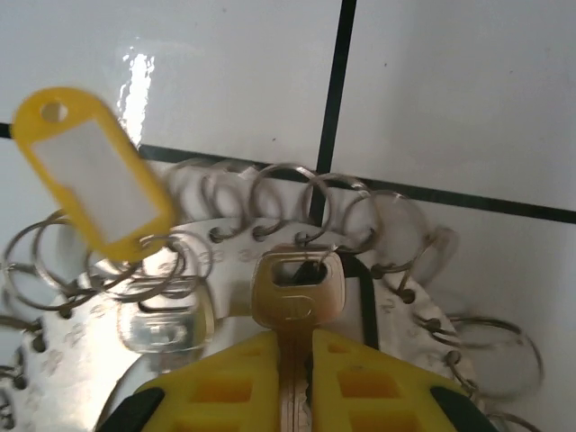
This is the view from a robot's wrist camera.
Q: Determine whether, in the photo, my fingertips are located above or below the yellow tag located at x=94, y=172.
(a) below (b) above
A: (a)
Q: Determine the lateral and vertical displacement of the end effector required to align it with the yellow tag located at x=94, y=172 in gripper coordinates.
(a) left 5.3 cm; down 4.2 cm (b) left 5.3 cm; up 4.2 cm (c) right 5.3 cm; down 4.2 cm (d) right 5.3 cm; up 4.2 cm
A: (b)
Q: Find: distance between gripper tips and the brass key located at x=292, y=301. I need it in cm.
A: 1.3 cm
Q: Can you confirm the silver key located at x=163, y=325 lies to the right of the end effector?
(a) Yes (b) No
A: (b)
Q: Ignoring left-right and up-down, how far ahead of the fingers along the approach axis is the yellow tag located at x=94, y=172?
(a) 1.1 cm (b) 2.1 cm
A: (b)
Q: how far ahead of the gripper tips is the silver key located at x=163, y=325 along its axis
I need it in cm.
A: 0.7 cm
